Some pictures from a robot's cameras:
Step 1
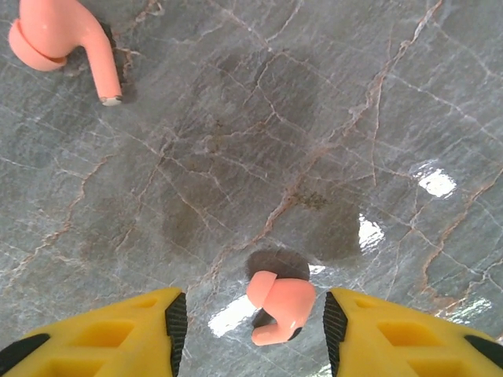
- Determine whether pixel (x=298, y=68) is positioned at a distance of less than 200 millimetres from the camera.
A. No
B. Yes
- B
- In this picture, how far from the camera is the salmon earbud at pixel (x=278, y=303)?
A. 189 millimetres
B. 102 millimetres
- B
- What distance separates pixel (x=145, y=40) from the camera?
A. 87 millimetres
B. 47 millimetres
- A
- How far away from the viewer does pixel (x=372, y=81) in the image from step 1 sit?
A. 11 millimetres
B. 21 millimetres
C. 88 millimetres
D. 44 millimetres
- C
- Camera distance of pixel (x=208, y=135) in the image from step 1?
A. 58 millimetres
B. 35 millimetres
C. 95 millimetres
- C
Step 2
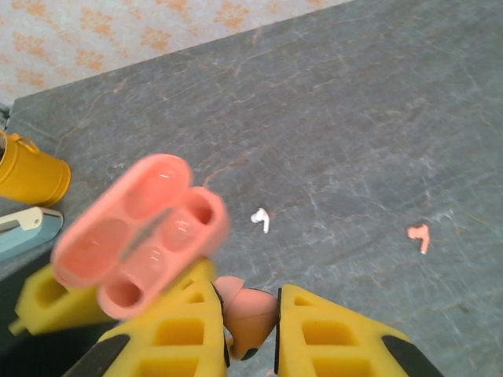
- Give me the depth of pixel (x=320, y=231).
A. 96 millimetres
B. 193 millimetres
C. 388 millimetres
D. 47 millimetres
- C
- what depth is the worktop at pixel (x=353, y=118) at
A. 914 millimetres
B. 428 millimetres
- B
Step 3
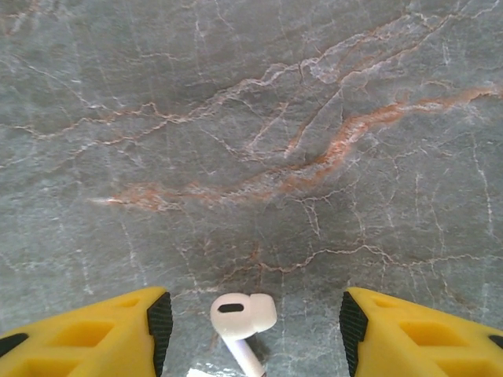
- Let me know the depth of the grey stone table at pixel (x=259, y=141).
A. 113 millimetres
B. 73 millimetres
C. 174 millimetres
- A
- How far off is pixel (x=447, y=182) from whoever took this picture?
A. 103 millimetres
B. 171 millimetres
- A
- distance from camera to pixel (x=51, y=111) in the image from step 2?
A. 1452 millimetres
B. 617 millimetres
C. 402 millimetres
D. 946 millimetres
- B
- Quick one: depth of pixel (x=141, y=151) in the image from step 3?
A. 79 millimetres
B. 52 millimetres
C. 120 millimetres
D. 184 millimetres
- C
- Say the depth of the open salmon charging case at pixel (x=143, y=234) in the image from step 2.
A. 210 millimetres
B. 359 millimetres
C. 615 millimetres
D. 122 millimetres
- D
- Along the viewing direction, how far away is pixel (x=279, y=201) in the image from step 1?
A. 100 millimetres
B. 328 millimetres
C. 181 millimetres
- A
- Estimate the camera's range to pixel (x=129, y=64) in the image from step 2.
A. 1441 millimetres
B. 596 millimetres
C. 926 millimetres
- B
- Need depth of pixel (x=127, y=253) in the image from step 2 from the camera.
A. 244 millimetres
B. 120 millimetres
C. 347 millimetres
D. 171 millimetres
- B
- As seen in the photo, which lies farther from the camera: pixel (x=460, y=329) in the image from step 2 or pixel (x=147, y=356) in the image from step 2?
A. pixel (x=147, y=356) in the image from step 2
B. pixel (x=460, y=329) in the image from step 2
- B
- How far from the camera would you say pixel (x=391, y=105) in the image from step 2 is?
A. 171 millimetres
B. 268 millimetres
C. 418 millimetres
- C
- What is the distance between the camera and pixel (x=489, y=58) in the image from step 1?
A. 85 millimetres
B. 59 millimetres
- A
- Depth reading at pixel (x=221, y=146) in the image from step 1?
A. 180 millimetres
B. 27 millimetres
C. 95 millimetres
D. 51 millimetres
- C
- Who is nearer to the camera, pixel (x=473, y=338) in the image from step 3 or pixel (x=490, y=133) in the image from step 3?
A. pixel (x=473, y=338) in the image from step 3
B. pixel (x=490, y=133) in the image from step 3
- A
